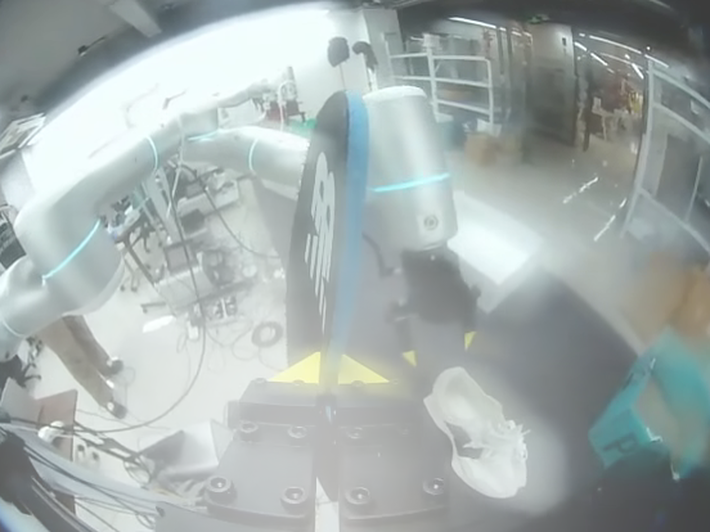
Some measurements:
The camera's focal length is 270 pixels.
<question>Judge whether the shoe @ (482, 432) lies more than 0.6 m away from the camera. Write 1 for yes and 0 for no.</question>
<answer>0</answer>
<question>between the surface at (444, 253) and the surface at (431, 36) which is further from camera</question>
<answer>the surface at (431, 36)</answer>
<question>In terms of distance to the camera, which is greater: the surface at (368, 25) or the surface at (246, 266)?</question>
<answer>the surface at (368, 25)</answer>
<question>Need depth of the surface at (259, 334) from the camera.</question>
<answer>~1.60 m</answer>
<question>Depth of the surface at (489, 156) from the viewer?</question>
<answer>~2.98 m</answer>
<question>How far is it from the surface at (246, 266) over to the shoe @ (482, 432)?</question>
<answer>~1.96 m</answer>
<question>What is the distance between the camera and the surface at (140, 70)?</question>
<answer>~2.18 m</answer>
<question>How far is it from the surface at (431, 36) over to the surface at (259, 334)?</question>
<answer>~4.35 m</answer>
